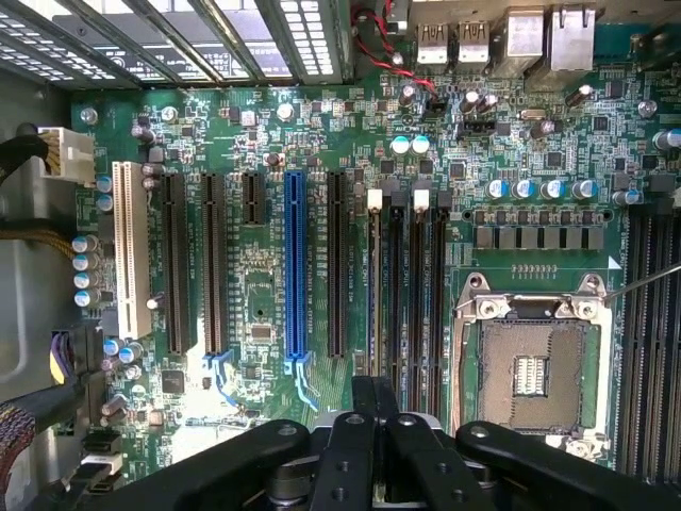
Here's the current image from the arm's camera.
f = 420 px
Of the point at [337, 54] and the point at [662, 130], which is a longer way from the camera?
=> It's the point at [662, 130].
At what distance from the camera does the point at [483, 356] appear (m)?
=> The camera is 0.207 m from the point at [483, 356].
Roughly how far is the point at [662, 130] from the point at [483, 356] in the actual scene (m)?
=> My estimate is 0.136 m.
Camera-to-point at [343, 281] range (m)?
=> Roughly 0.206 m from the viewpoint.
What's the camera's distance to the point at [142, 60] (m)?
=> Close to 0.175 m.
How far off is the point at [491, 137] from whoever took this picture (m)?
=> Its depth is about 0.200 m.
